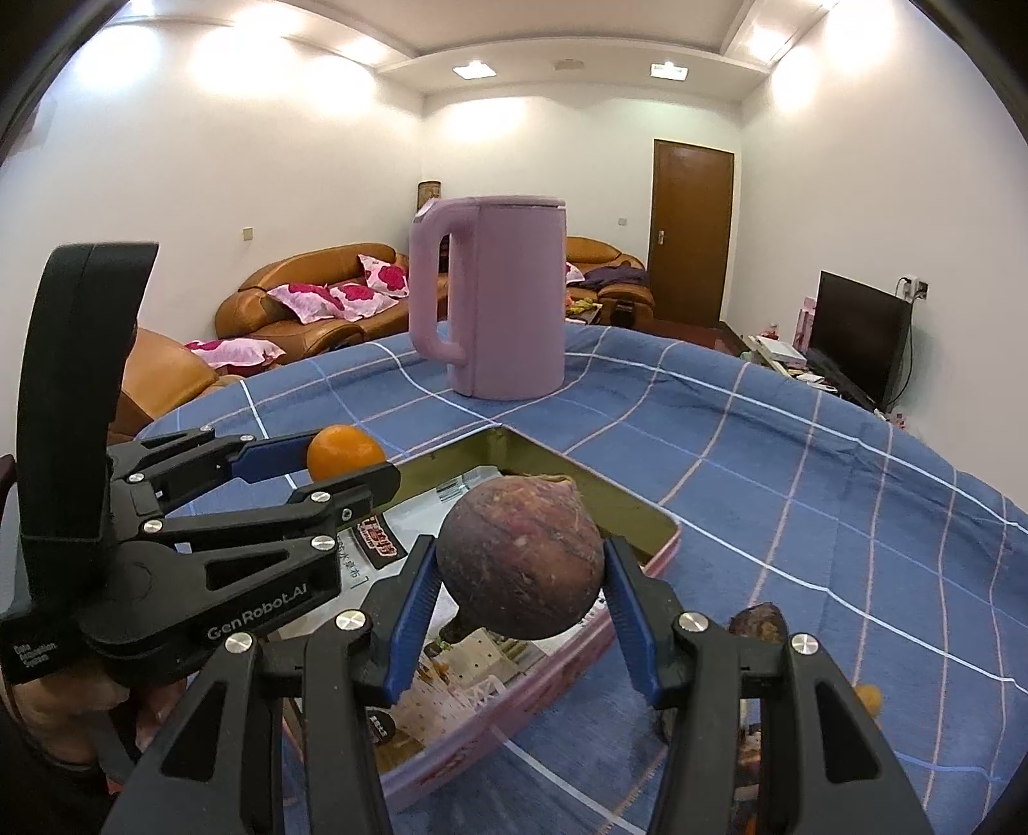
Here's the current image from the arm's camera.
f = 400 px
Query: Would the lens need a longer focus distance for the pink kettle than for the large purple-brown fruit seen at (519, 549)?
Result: yes
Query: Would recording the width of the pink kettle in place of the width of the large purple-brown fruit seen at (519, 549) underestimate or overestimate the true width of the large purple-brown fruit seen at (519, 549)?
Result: overestimate
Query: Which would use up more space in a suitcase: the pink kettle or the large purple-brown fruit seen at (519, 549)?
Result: the pink kettle
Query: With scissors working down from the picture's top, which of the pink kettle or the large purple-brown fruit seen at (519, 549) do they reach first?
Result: the pink kettle
